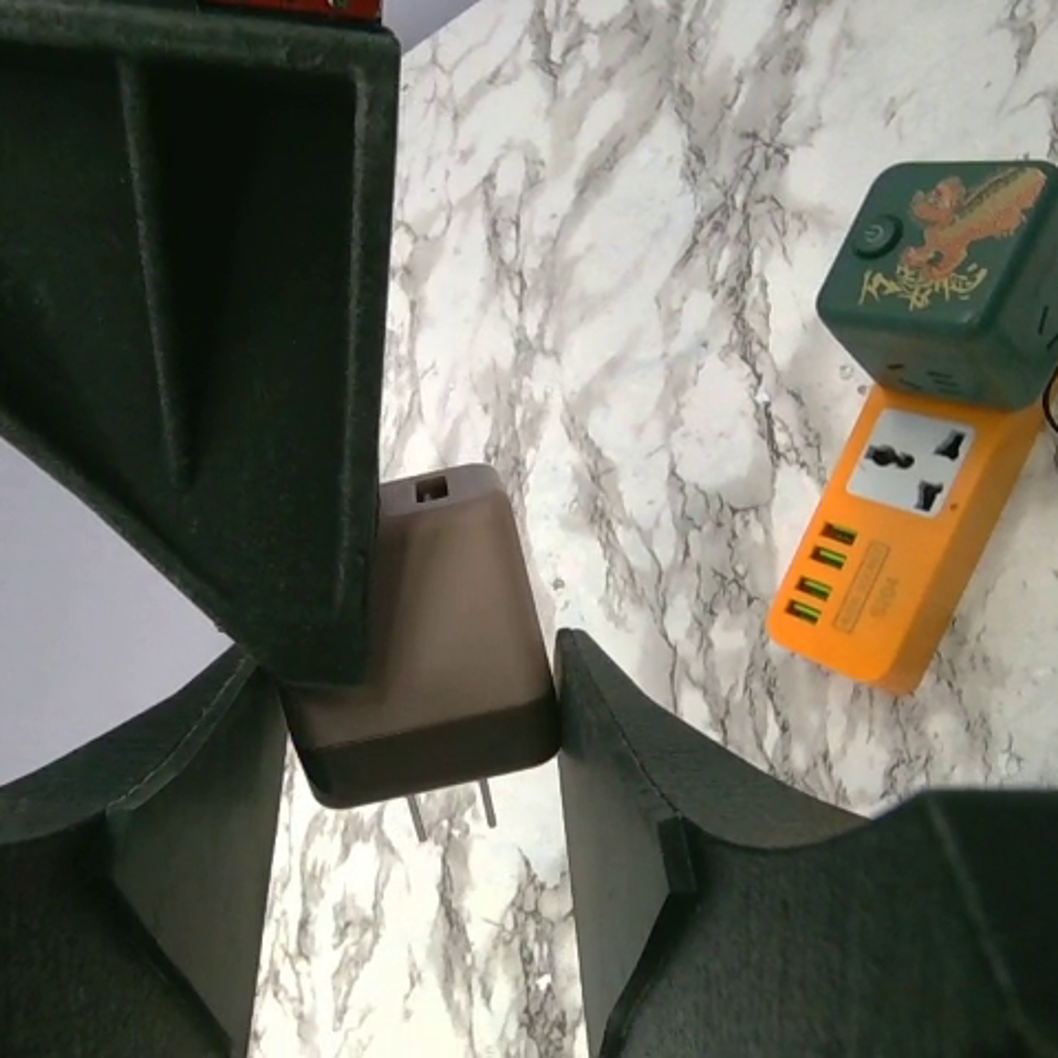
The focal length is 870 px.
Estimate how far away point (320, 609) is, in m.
0.12
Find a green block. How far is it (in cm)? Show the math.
Location: (964, 276)
Opposite edges: (908, 392), (1019, 161)
Span in the image = √((1019 − 908)² + (392 − 161)²) = 256 px
True span ≈ 7.6 cm
Distance = focal length × true span ÷ span in the image = 870 × 7.6 ÷ 256 = 25.8 cm
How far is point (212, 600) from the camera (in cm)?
11.3
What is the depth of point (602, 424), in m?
0.45
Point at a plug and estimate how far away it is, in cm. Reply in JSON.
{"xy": [452, 706], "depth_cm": 12.8}
